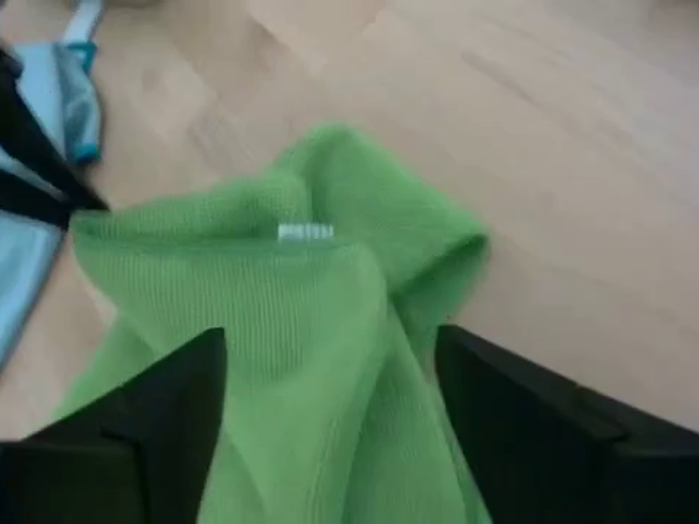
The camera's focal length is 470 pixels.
<question>Along the approach direction, how far is the small white tag at pixel (293, 232) past the fingertips (m)? Return JSON.</question>
<answer>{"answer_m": 0.092}</answer>
<question>From the tips of the fingers, how far forward along the approach axis is the green towel at pixel (329, 306) (m)? Return JSON.</question>
<answer>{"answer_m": 0.074}</answer>
<question>lateral delta fingertips to the green towel at pixel (329, 306)
Measure in m. Return JSON. Positive means right.</question>
<answer>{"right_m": 0.008}</answer>
<question>Sideways move to line up with the small white tag at pixel (293, 232), please. Measure in m. Return JSON. Positive means right.</question>
<answer>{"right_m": -0.007}</answer>
